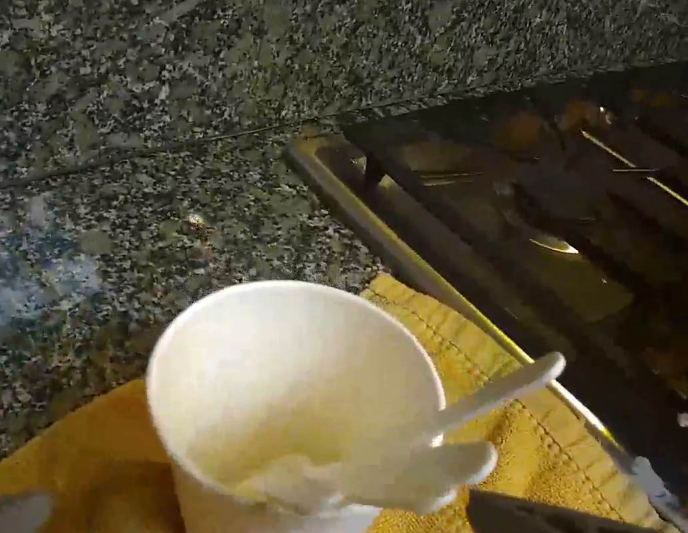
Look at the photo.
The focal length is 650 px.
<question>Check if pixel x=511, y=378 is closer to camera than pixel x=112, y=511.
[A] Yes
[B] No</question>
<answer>[A] Yes</answer>
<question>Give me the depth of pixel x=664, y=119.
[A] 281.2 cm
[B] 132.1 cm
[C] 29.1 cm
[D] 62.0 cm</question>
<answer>[D] 62.0 cm</answer>
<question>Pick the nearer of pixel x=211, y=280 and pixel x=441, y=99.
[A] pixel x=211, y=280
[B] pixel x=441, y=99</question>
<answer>[A] pixel x=211, y=280</answer>
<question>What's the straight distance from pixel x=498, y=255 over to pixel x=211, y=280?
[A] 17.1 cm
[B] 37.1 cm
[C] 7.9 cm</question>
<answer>[A] 17.1 cm</answer>
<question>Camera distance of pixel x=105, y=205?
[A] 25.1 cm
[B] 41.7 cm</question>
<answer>[B] 41.7 cm</answer>
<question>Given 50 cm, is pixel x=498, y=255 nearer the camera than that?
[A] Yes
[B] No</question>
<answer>[A] Yes</answer>
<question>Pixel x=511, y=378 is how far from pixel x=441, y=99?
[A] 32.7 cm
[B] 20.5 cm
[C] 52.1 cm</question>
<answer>[C] 52.1 cm</answer>
